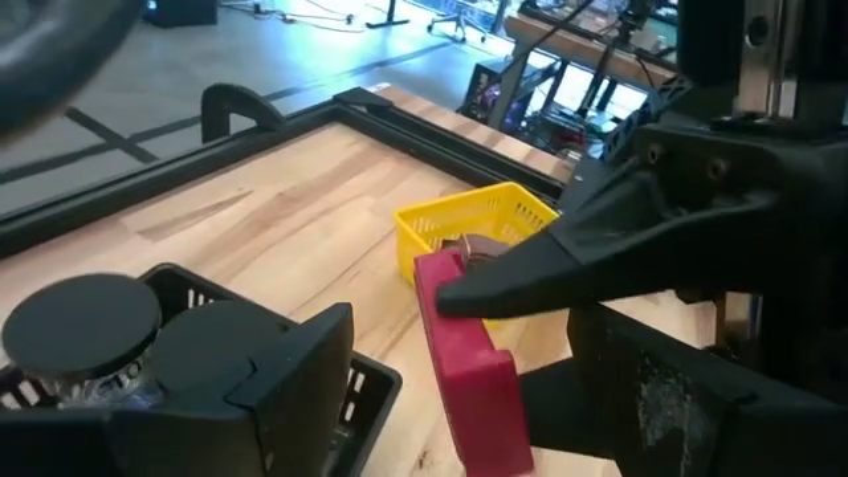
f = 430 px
Determine whether the yellow bin at x=498, y=212 is within 70 centimetres of the end-effector fingertips.
Yep.

